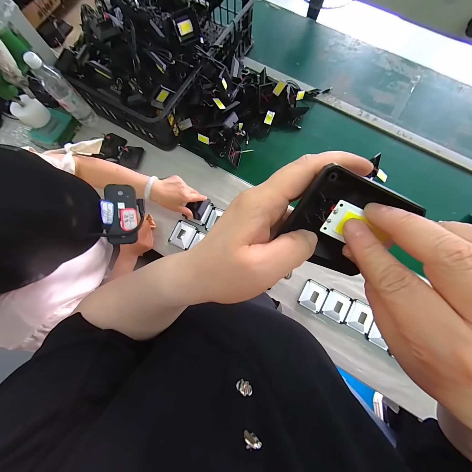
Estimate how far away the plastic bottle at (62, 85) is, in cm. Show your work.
Opposite edges: (26, 52), (93, 126)
Real size ≈ 31.1 cm
Size in the image = √((93 - 26)² + (126 - 52)²) = 100 px
Focal length ≈ 210 px
Distance = focal length · real size / size in the image = 210 · 31.1 / 100 = 65.3 cm
